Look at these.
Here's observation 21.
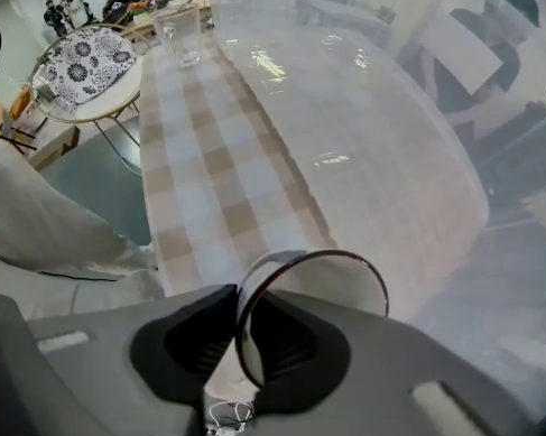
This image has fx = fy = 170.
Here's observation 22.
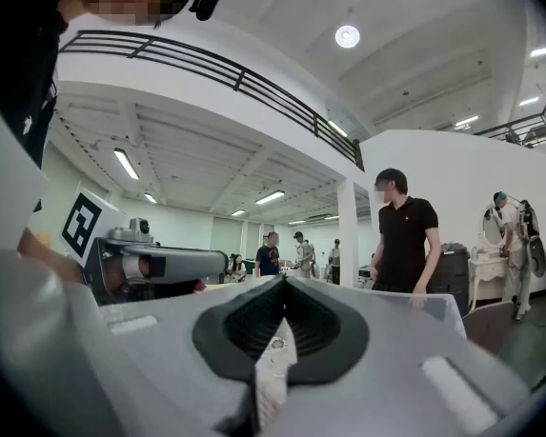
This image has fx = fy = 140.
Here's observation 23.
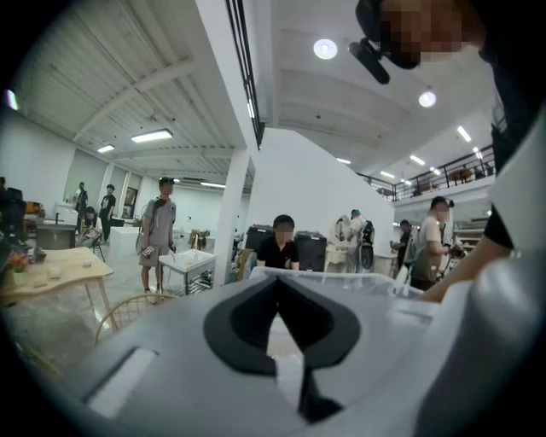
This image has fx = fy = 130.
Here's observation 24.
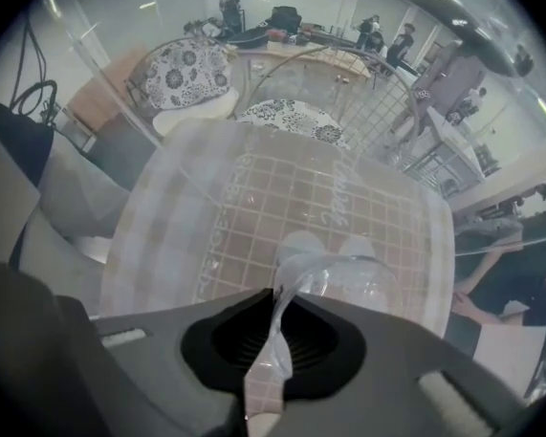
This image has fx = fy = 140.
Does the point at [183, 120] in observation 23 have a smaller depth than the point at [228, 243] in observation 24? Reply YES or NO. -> NO
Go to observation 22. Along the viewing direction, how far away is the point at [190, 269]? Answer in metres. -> 0.129
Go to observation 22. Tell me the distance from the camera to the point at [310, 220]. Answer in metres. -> 5.655
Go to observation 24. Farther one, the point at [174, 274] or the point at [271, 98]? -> point at [271, 98]
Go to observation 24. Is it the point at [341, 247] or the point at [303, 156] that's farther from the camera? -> point at [303, 156]
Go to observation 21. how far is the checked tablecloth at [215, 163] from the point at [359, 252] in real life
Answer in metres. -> 0.189
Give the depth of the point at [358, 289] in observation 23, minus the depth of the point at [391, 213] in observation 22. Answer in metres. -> -0.346
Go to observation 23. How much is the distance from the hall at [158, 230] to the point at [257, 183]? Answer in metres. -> 2.166
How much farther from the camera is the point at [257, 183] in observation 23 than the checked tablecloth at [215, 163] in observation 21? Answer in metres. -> 2.761
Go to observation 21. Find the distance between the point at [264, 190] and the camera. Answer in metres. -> 0.182
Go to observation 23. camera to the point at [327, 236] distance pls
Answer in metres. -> 2.856
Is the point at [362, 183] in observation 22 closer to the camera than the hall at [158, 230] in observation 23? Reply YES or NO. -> NO
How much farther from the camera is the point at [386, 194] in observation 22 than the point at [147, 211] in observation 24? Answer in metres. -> 0.666
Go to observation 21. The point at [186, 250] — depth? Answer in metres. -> 0.153
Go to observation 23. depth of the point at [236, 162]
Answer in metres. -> 2.083
